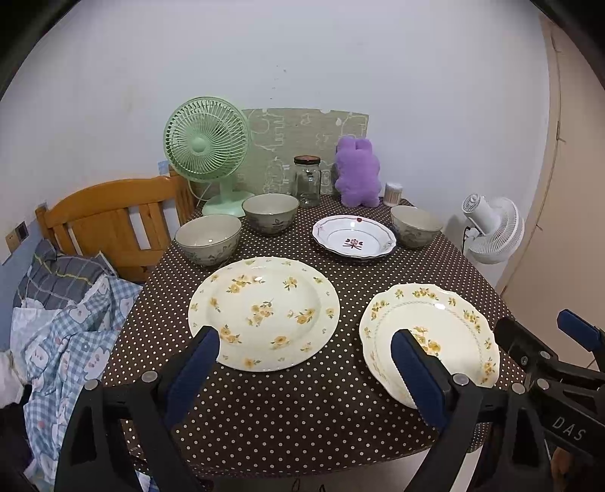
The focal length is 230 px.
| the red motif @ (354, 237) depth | 50.3 centimeters |
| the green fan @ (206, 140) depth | 41.7 centimeters |
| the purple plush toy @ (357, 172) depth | 61.5 centimeters |
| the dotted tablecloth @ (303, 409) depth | 21.9 centimeters |
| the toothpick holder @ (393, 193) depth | 65.6 centimeters |
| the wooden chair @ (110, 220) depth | 65.5 centimeters |
